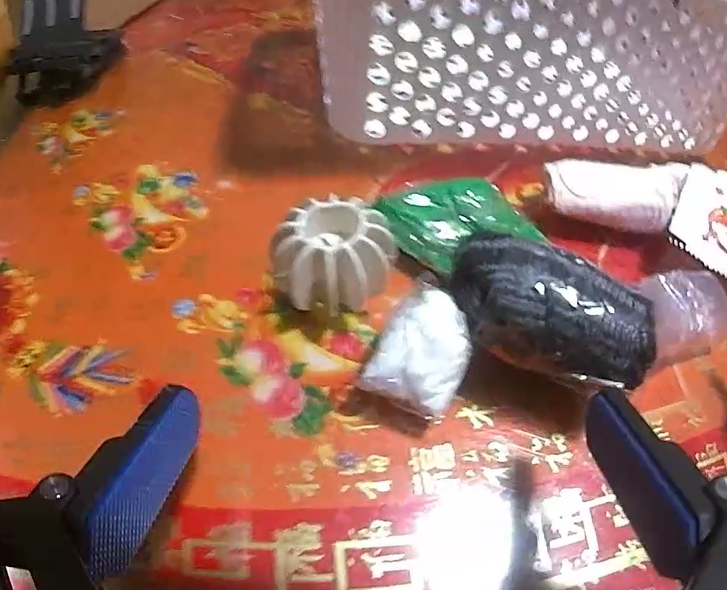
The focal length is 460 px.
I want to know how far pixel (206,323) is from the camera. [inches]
6.5 in

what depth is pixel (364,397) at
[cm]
15.0 cm

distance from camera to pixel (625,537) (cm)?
11.6 cm

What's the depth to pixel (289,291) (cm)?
15.2 cm

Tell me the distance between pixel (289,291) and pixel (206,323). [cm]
3.9 cm

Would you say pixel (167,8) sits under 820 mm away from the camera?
yes

